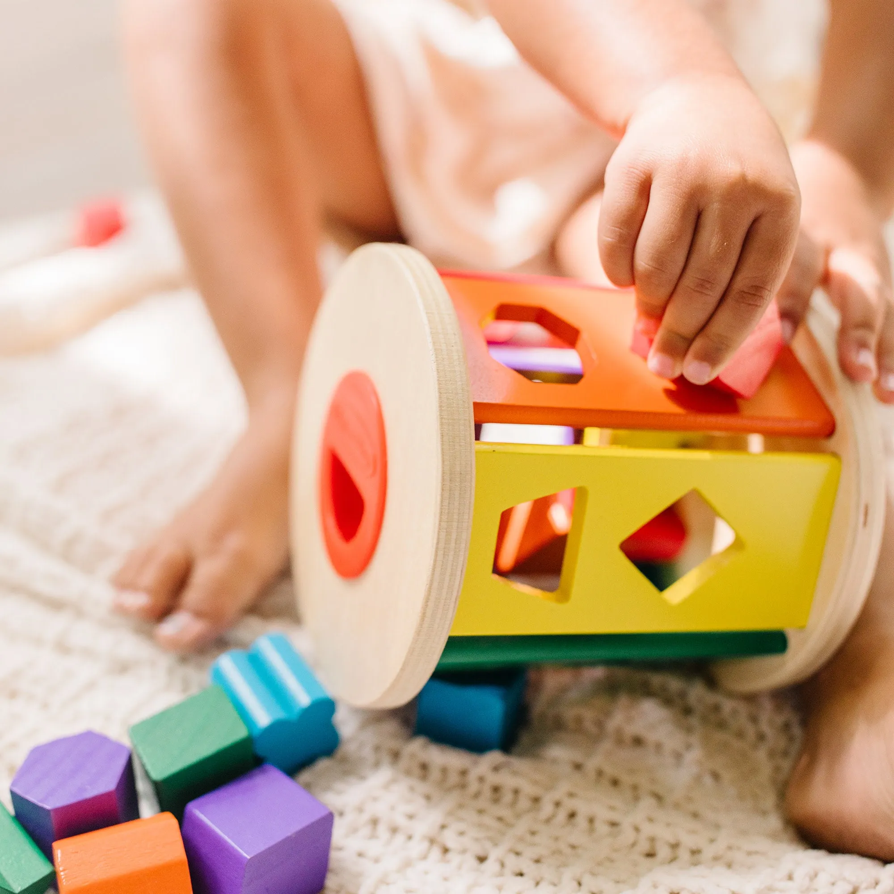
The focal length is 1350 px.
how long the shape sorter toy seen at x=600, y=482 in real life 16.2 cm.
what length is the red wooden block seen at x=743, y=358 4.0 cm.
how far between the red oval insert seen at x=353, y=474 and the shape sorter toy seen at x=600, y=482 7.3 cm.
